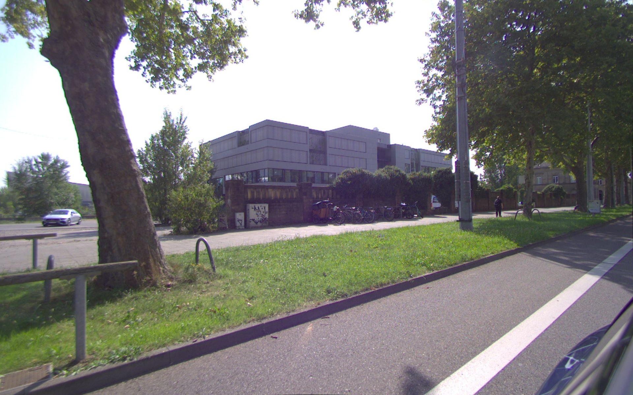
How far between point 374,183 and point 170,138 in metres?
16.7

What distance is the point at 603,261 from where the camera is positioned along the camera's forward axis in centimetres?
738

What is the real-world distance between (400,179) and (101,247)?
2248 centimetres

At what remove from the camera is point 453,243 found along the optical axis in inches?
351

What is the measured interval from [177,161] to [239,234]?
1651 cm

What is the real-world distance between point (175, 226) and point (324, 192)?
958 cm

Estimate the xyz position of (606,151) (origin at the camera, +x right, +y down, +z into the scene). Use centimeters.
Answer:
(3410, -473, 3792)

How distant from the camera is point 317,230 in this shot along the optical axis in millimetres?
14192

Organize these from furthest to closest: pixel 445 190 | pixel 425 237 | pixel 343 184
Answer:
pixel 445 190 → pixel 343 184 → pixel 425 237

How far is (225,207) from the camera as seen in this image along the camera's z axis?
51.7 ft

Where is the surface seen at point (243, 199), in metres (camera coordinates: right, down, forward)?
(-3.56, 0.29, 16.82)

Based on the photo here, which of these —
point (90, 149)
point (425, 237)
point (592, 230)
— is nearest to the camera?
point (90, 149)

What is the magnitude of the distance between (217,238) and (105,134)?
758cm

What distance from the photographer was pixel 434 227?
13.9 meters

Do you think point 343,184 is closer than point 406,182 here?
Yes

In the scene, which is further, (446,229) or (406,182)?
(406,182)

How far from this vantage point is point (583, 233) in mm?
13066

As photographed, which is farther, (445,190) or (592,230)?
(445,190)

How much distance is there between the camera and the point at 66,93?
486cm

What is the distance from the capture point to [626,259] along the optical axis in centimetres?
763

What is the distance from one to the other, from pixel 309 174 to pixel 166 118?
40.8 m

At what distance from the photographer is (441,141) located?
63.9ft

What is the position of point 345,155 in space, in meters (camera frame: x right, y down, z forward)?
(7.26, -8.09, 72.24)
